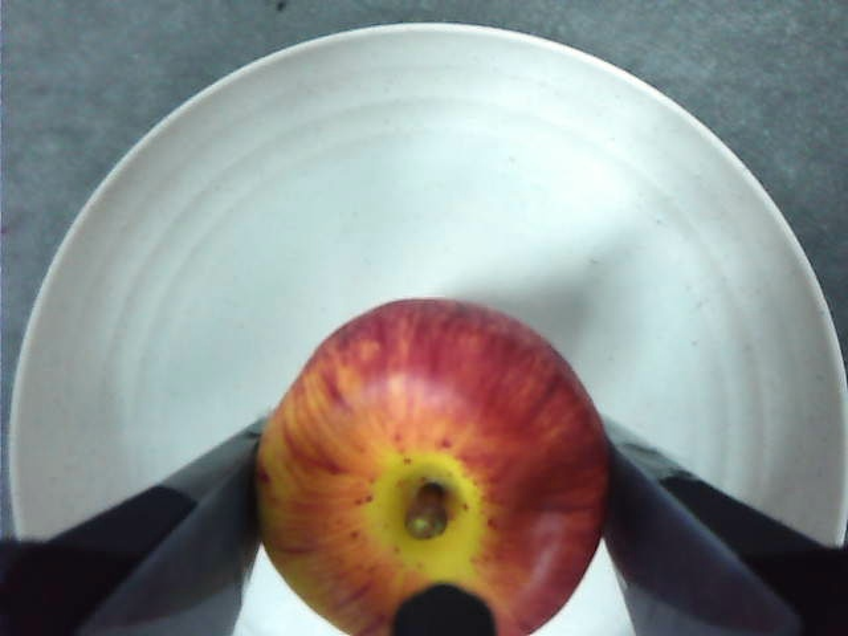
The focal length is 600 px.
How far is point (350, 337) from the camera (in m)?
0.107
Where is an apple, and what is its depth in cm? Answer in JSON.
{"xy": [431, 457], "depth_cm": 9.8}
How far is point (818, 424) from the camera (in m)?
0.143
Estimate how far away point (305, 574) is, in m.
0.101
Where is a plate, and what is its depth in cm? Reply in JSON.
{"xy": [437, 186], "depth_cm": 17.5}
